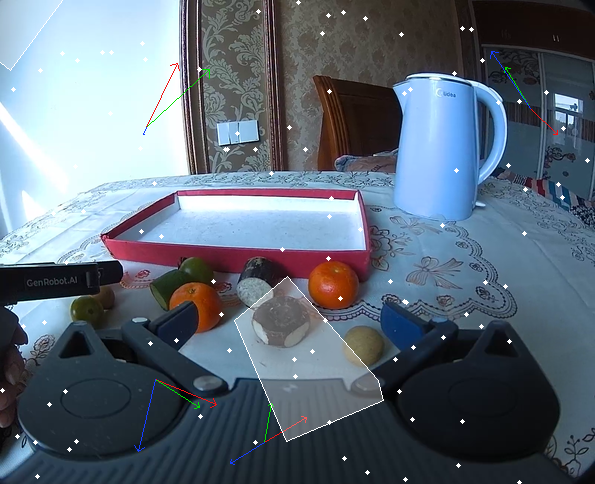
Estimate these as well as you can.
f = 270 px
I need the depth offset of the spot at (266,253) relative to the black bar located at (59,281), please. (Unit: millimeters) 134
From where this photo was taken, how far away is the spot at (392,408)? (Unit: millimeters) 47
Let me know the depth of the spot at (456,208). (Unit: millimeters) 385
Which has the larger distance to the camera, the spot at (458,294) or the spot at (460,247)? spot at (460,247)
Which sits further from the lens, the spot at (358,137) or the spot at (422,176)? spot at (358,137)
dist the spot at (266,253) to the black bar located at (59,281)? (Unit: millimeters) 177
